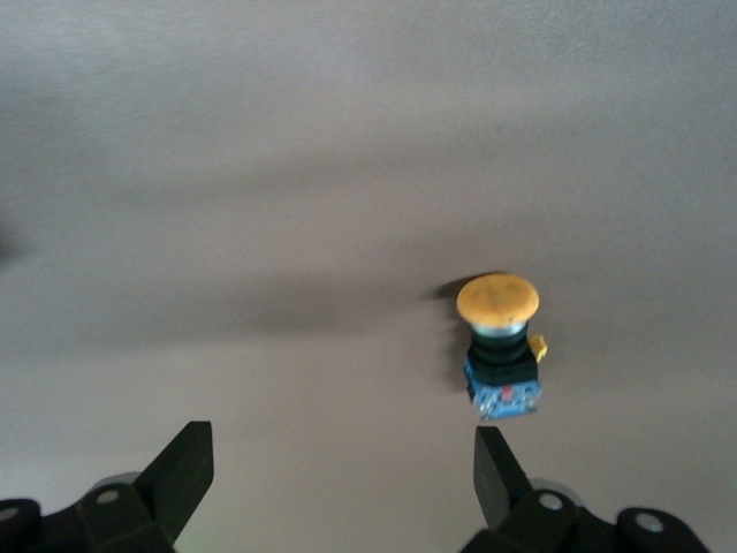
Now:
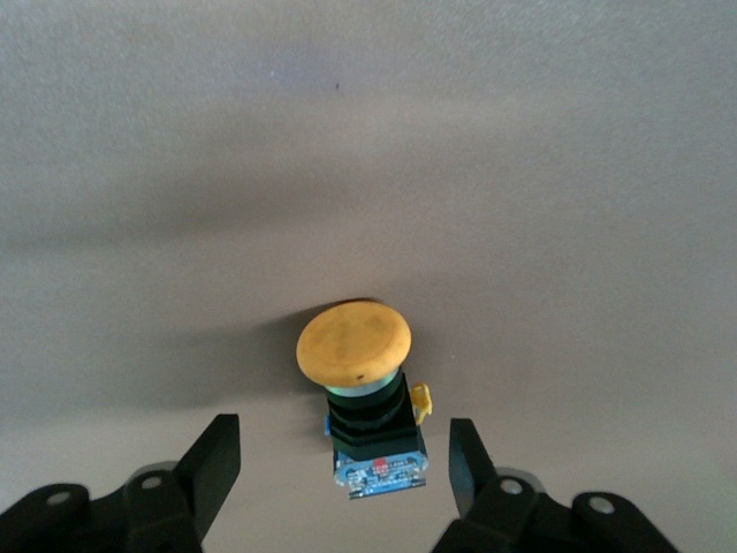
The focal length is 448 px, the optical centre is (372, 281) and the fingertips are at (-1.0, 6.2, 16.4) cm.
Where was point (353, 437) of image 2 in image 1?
[490, 369]
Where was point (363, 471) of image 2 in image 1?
[494, 396]
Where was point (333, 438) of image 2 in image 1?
[473, 371]
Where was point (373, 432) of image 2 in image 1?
[505, 366]
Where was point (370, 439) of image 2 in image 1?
[501, 371]
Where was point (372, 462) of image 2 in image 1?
[502, 389]
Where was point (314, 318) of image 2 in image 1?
[467, 285]
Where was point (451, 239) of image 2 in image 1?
[562, 222]
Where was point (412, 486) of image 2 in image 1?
[527, 413]
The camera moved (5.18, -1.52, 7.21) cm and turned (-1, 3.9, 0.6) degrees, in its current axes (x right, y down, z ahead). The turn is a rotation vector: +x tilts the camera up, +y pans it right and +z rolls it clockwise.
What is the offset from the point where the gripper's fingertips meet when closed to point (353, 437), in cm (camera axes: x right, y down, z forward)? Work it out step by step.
Same point in image 1: (490, 369)
Lens distortion: small
Without the rotation = (490, 369) rotated by (1, -3.9, -0.6) degrees = (458, 359)
Parallax in x = 458 − 353 = 105 px
Pixels from centre = 458 − 372 = 86 px
Depth = (focal length × move right − pixels from centre × move ahead) / parallax = (448 × 5.18 − 86 × 7.21) / 105 = (2320.64 − 620.06) / 105 = 1700.58 / 105 = 16.2 cm
Right of the camera = (x − centre x) × depth / focal length = (353 − 372) × 16.2 / 448 = -0.7 cm
Down from the camera = (y − centre y) × depth / focal length = (437 − 281) × 16.2 / 448 = 5.6 cm
Offset = (right, down, depth) − fingertips = (-0.7, 5.6, 16.2) − (-1.0, 6.2, 16.4) = (0.3, -0.6, -0.2) cm
Between the fingers? yes
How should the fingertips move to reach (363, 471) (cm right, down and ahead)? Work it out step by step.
Same point in image 1: (494, 396)
Lens distortion: small
Without the rotation = (494, 396) rotated by (1, -3.9, -0.6) degrees = (462, 385)
Parallax in x = 462 − 363 = 99 px
Pixels from centre = 462 − 372 = 90 px
Depth = (focal length × move right − pixels from centre × move ahead) / parallax = (448 × 5.18 − 90 × 7.21) / 99 = (2320.64 − 648.9) / 99 = 1671.74 / 99 = 16.9 cm
Right of the camera = (x − centre x) × depth / focal length = (363 − 372) × 16.9 / 448 = -0.3 cm
Down from the camera = (y − centre y) × depth / focal length = (471 − 281) × 16.9 / 448 = 7.2 cm
Offset = (right, down, depth) − fingertips = (-0.3, 7.2, 16.9) − (-1.0, 6.2, 16.4) = (0.7, 1.0, 0.5) cm
Between the fingers? maybe
